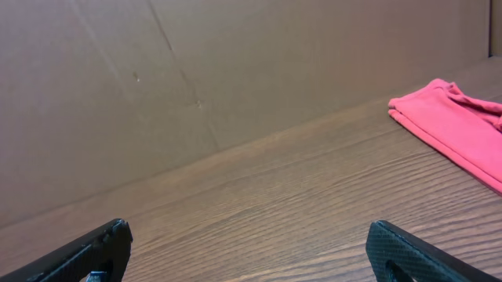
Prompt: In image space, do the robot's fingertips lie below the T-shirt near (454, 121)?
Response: yes

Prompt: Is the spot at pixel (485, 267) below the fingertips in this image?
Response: yes

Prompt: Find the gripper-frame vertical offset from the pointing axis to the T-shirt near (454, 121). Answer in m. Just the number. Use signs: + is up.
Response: -0.064

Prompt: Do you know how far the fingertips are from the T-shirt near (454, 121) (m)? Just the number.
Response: 0.434

